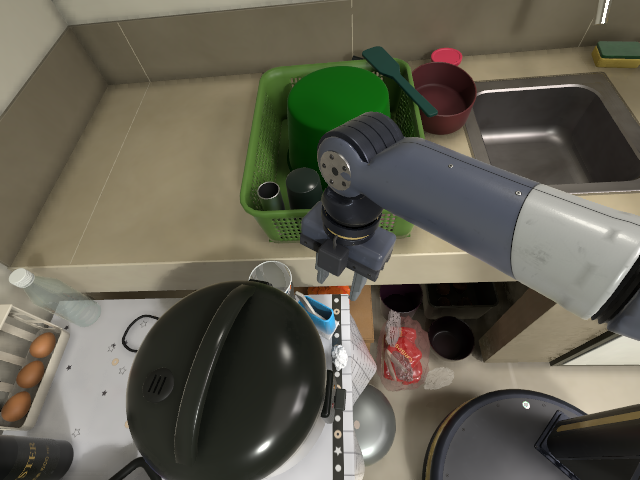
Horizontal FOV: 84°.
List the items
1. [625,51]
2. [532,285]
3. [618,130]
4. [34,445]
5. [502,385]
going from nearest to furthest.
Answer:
1. [532,285]
2. [34,445]
3. [618,130]
4. [625,51]
5. [502,385]

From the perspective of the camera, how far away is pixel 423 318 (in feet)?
4.854

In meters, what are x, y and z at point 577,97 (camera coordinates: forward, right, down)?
(0.890, 0.646, -0.357)

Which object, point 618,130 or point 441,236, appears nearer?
point 441,236

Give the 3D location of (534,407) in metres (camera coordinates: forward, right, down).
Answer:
(1.048, 0.634, 0.495)

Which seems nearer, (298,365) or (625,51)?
(298,365)

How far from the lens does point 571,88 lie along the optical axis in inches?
34.57

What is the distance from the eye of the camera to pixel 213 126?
3.009ft

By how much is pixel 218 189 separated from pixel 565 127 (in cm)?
92.3

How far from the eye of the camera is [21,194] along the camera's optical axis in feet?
2.522

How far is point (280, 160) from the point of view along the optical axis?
823 millimetres

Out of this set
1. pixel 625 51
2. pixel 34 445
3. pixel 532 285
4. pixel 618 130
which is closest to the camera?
pixel 532 285

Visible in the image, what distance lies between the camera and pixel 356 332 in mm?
854

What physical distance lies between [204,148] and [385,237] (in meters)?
0.623

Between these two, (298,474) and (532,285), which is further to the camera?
(298,474)

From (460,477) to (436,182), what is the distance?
3.392 ft

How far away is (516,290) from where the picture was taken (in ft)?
4.606

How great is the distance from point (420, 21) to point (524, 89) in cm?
31.2

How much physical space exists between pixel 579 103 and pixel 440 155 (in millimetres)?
874

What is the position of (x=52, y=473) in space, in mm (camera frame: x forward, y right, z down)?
(626, -472, 412)

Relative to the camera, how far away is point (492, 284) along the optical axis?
1.354 metres

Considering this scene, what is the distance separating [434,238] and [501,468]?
75.5 centimetres

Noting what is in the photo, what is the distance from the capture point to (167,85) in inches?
40.77
